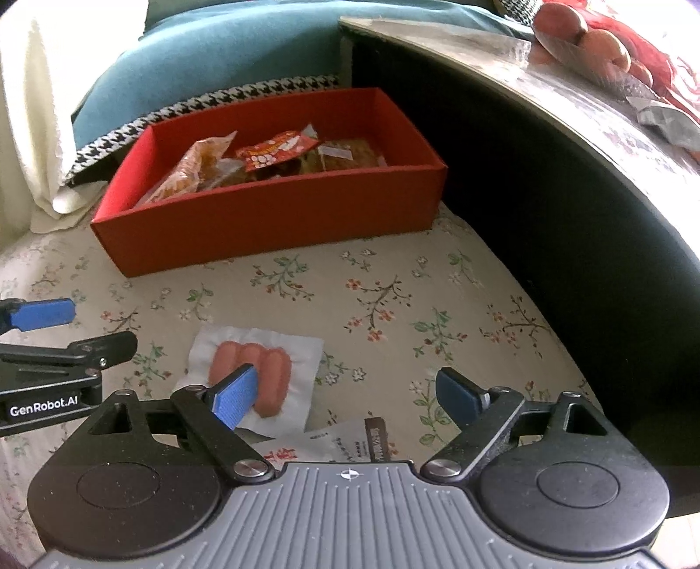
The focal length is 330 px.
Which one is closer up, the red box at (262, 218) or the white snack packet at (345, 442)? The white snack packet sits closer.
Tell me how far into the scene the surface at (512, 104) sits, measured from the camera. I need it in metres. 0.179 metres.
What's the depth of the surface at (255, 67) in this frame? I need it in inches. The surface at (255, 67) sits about 12.4 inches away.
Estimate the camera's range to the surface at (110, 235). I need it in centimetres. It's roughly 20.4 centimetres from the lens.
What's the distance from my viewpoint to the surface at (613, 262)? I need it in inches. It's about 6.5 inches away.
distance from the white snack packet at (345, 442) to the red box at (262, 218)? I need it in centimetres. Estimated: 16.7 centimetres.
